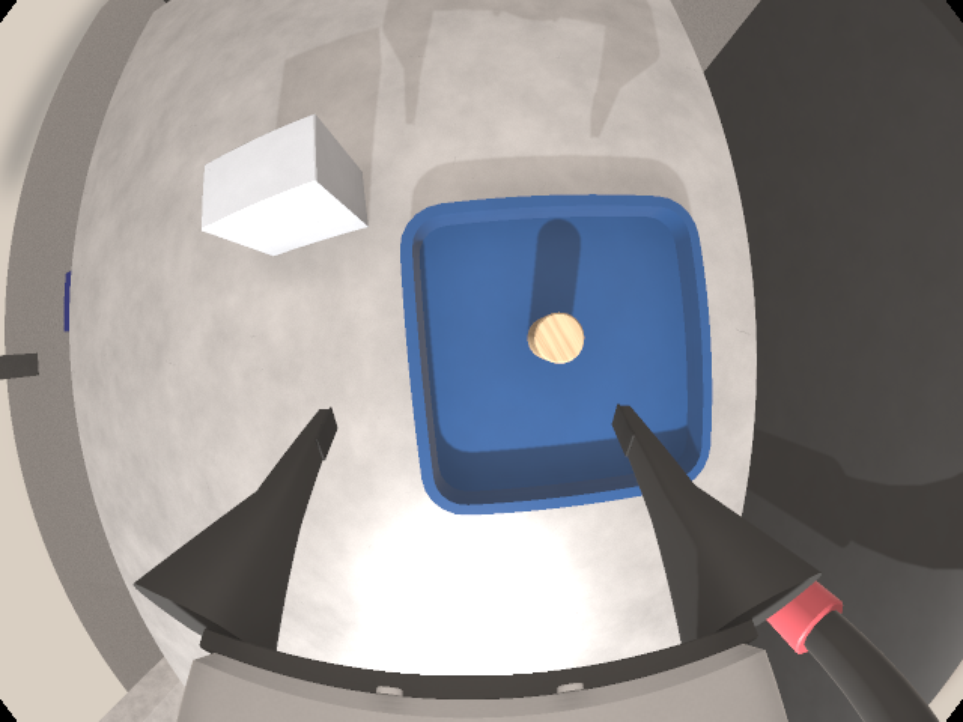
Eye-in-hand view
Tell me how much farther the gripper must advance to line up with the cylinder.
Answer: about 7.1 cm
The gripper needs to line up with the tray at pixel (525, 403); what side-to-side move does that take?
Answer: 3.4 cm right
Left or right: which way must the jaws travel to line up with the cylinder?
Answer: right
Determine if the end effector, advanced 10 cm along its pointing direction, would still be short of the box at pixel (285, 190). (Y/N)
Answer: N
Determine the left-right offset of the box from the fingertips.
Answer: 9.8 cm left
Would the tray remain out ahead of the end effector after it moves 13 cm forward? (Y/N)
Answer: N
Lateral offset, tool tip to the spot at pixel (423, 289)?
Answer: 3.3 cm left
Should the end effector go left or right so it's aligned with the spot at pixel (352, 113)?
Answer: left
